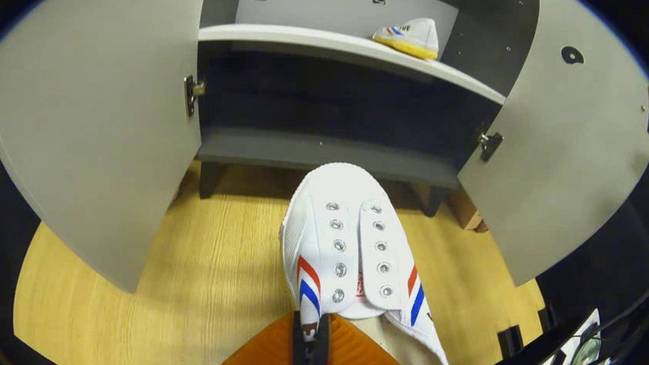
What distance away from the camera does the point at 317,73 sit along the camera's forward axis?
517 millimetres

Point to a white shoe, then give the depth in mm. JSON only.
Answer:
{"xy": [351, 254], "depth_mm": 148}

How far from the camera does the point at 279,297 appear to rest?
312 mm

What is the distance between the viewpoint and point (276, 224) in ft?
1.333

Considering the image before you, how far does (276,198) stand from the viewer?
0.448m

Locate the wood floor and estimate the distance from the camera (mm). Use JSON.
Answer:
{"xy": [184, 301], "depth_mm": 252}

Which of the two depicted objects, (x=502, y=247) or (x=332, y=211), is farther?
(x=502, y=247)

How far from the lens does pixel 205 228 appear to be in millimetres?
338

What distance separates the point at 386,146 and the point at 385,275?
396mm

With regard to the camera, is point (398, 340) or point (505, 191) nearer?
point (398, 340)

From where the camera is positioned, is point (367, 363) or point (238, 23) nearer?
point (367, 363)

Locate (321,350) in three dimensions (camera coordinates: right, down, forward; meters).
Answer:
(0.000, 0.078, 0.080)

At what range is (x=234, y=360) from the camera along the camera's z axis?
6.3 cm

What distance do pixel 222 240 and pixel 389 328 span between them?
0.289 metres

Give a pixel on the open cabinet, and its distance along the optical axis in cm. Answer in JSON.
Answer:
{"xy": [347, 153], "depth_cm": 41.9}

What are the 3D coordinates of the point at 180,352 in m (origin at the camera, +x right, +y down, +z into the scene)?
(-0.178, 0.236, 0.198)

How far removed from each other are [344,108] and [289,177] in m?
0.234

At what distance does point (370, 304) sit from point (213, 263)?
259 mm

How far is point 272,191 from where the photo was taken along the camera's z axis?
0.456 m

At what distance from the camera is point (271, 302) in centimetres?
30.0
